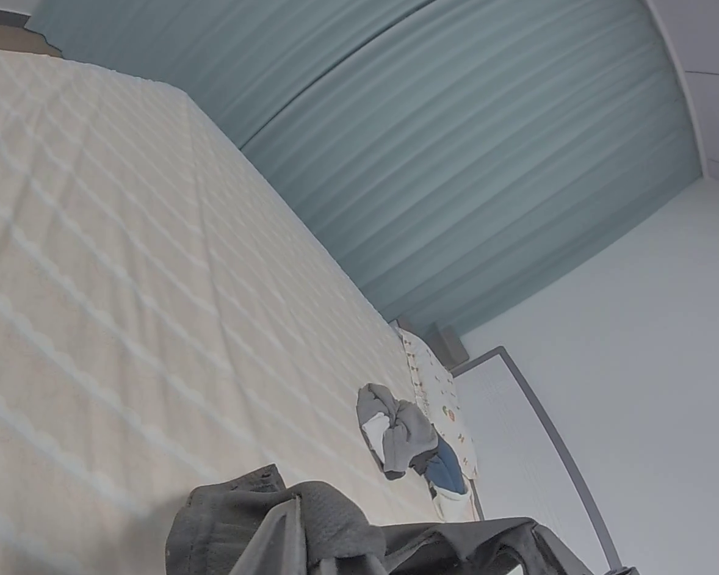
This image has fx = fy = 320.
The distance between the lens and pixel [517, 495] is 41 inches.
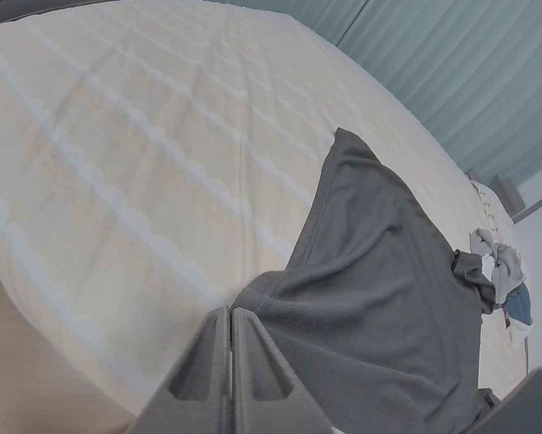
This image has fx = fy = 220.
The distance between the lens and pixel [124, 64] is 8 inches.
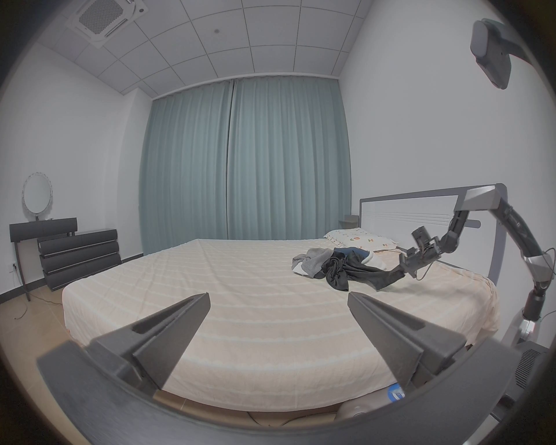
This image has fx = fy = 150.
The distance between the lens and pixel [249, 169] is 75 inches.
